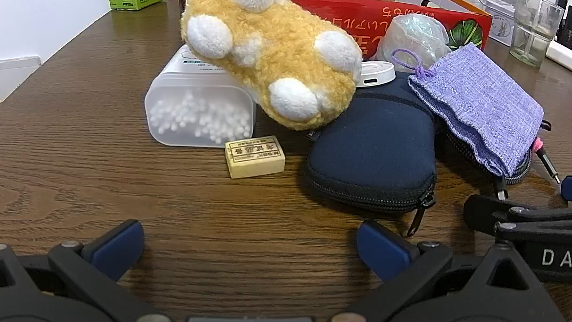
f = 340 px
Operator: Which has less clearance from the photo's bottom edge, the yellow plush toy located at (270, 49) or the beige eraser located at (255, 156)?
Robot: The beige eraser.
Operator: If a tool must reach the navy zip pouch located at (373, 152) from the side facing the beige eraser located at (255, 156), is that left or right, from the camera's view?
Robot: Left.
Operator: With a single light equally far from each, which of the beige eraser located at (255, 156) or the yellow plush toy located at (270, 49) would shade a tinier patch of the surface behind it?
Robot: The beige eraser.
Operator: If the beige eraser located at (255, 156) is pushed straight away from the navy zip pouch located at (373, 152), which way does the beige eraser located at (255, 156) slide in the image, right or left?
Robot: Left.
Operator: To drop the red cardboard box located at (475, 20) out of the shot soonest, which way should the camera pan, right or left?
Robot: Left.
